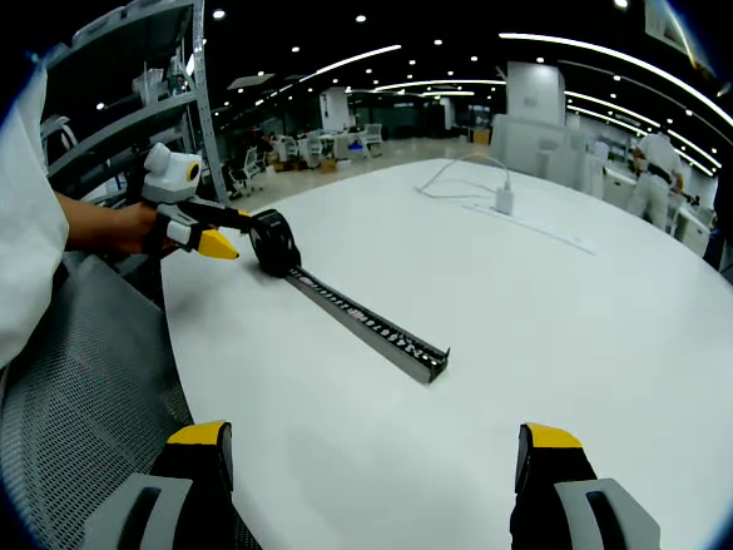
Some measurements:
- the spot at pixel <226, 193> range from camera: 94.8 centimetres
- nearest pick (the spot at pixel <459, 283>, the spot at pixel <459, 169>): the spot at pixel <459, 283>
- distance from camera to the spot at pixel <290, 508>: 11.6 centimetres
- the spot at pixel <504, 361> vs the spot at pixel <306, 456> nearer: the spot at pixel <306, 456>
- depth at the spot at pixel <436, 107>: 466.2 centimetres
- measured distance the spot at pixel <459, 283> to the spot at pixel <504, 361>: 12.0 centimetres
